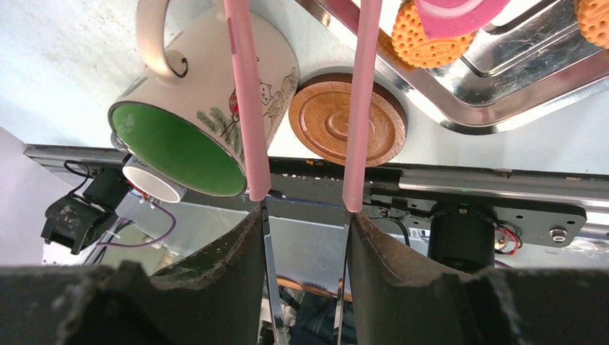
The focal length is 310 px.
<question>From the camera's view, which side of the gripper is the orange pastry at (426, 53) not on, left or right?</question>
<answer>Left.</answer>
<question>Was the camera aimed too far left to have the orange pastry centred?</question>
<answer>Yes.</answer>
